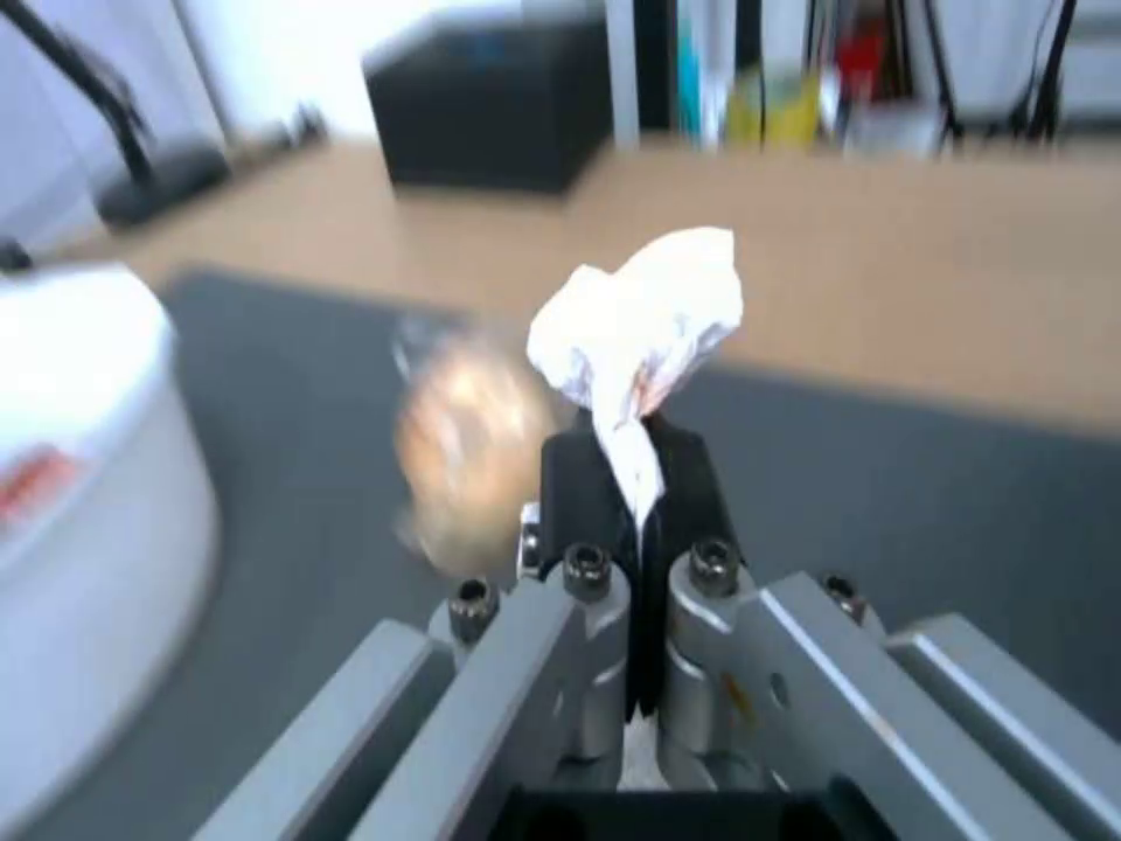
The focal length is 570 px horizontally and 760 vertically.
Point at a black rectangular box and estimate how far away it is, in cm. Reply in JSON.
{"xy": [485, 106], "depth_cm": 47.9}
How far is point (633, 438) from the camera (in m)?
0.114
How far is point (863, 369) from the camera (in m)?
0.299
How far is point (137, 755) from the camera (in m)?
0.240
